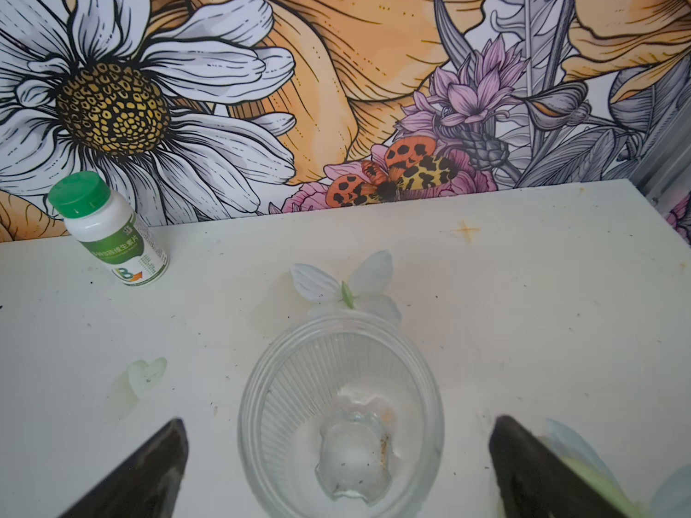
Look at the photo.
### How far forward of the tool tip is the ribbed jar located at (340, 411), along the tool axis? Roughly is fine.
Approx. 4in.

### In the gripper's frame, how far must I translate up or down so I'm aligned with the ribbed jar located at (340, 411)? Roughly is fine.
5in down.

